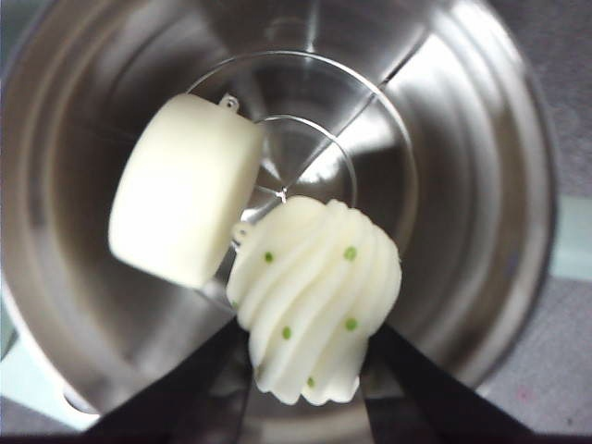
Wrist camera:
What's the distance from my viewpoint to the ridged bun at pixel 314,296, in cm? 9.4 cm
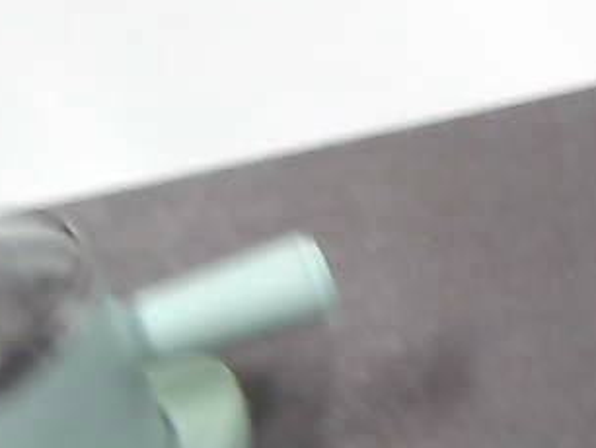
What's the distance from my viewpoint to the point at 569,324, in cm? 44.0 cm
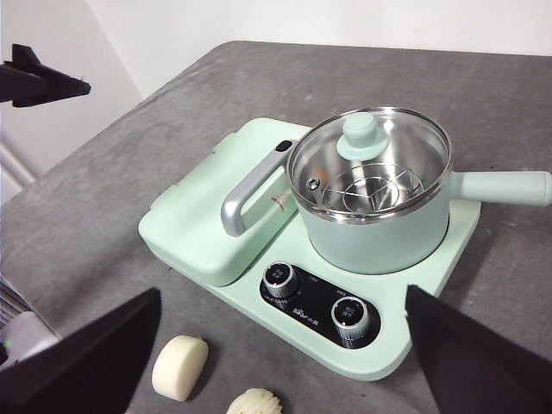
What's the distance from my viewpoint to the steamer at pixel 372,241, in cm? 35.1 cm
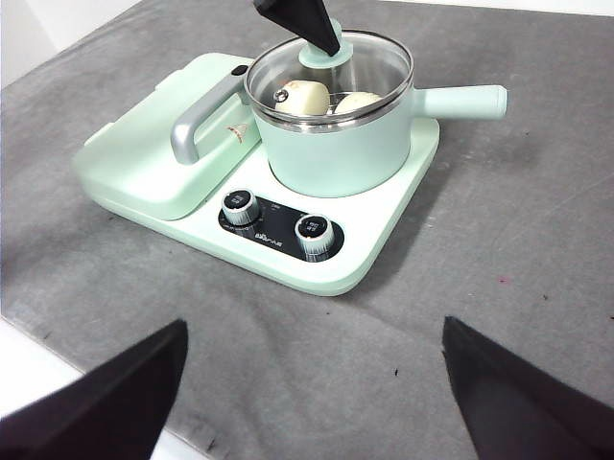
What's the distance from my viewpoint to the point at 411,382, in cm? 35.1 cm
